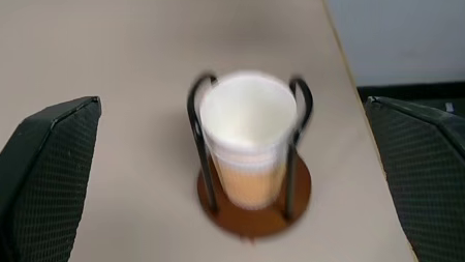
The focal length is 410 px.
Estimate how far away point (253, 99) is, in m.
0.309
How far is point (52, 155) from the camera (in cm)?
7.3
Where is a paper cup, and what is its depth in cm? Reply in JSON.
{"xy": [248, 113], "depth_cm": 30.6}
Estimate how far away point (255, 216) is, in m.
0.350
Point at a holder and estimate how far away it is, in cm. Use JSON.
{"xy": [271, 220], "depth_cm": 34.6}
